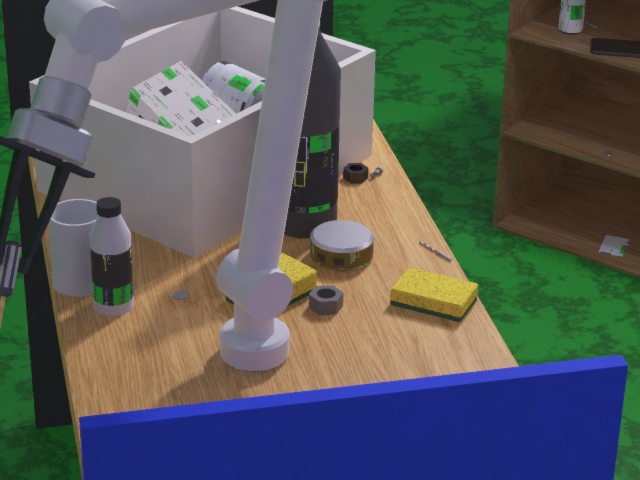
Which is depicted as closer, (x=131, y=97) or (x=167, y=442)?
(x=167, y=442)

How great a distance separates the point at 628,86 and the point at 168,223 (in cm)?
189.8

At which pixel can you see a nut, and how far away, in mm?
(355, 173), 2448 mm

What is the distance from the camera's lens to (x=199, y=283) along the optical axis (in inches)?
86.69

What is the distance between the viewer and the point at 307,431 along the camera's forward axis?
1678 mm

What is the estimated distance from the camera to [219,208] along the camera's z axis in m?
2.271

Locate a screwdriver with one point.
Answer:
(8, 272)

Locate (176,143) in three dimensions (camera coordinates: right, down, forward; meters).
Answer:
(-0.186, -0.125, 2.195)

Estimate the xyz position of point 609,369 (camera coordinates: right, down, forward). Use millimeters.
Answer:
(296, 132, 1725)

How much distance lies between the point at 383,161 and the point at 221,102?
0.292 m

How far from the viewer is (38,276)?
3.024 meters

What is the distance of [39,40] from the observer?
280.8 cm

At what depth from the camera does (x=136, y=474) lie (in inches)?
65.22

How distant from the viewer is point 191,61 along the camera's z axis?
8.474 ft

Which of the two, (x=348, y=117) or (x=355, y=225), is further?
(x=348, y=117)

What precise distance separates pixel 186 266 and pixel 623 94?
1926 mm

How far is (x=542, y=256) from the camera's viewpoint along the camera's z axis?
3.782 m

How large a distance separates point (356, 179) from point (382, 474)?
79.7 centimetres

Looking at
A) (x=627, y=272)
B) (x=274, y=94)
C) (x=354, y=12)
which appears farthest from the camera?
(x=354, y=12)
